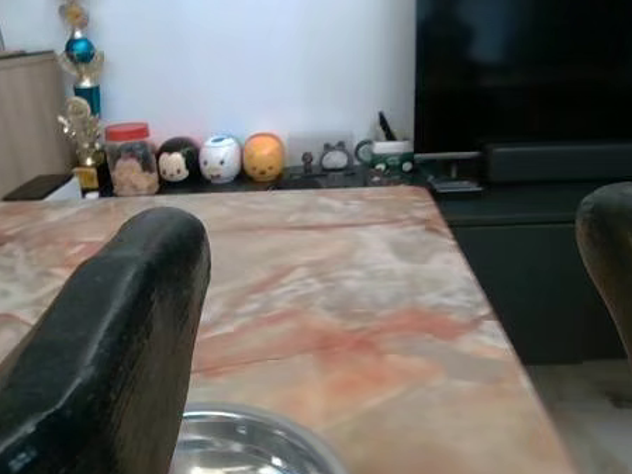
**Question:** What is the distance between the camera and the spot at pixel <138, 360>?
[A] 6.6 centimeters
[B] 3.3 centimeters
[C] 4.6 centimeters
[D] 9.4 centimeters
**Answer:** [A] 6.6 centimeters

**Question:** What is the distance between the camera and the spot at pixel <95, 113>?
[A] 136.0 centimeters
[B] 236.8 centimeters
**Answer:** [A] 136.0 centimeters

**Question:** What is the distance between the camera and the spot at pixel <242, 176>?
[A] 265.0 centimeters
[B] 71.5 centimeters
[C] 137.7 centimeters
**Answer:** [C] 137.7 centimeters

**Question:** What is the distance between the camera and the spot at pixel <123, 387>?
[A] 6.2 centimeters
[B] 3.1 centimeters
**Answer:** [A] 6.2 centimeters

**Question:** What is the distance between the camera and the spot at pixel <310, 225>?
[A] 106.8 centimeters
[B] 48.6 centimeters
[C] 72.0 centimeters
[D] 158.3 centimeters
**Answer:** [C] 72.0 centimeters

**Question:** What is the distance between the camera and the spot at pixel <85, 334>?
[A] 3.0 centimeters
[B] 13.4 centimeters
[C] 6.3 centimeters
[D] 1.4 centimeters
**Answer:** [C] 6.3 centimeters

